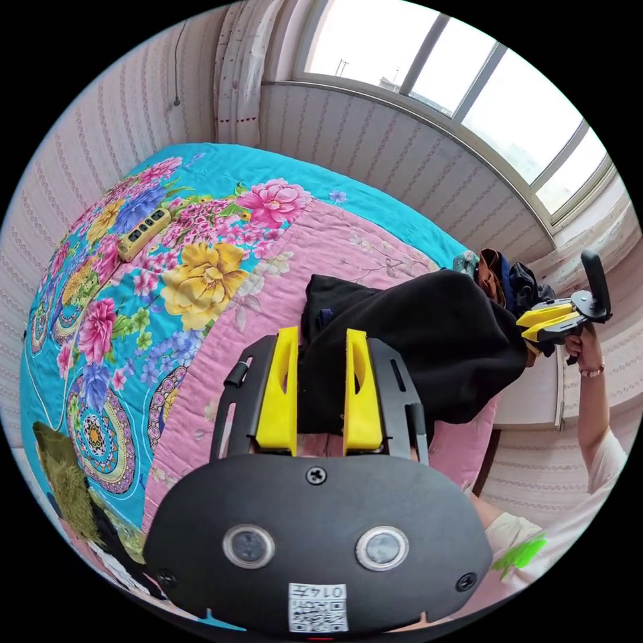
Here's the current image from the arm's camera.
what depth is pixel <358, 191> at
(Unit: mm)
Looking through the camera, pixel <358, 191> is about 557mm away.
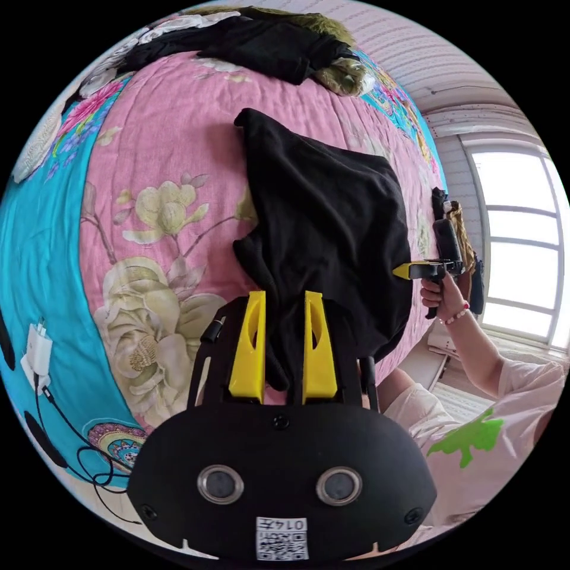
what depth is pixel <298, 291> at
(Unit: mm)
Looking through the camera, pixel <298, 291> is about 222mm away.
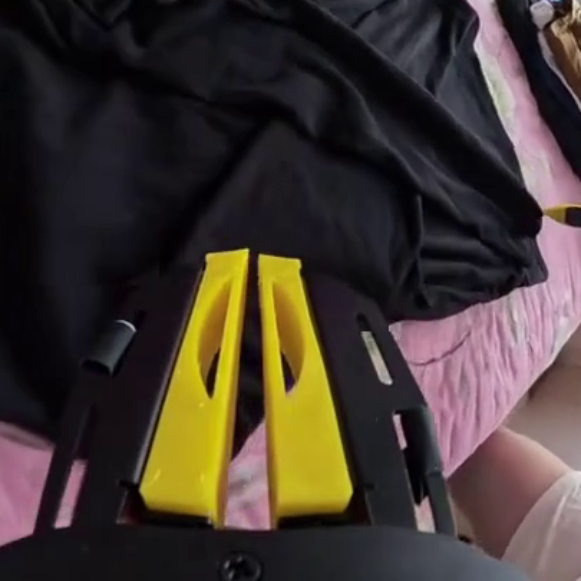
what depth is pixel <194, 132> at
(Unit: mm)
Looking through the camera, pixel <194, 132> is about 289mm away.
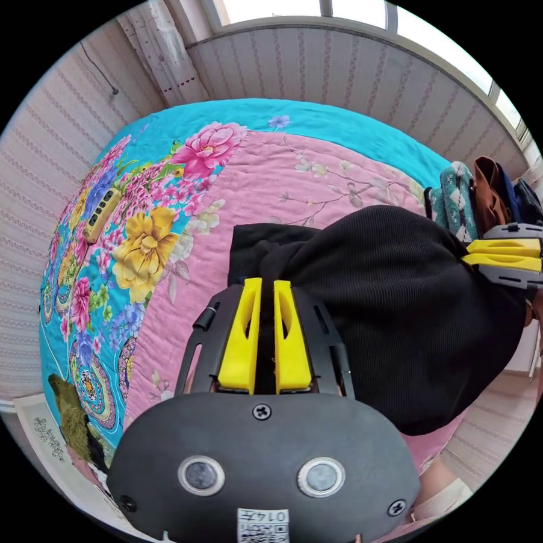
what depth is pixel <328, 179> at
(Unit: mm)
Looking through the camera, pixel <328, 179> is about 296mm away.
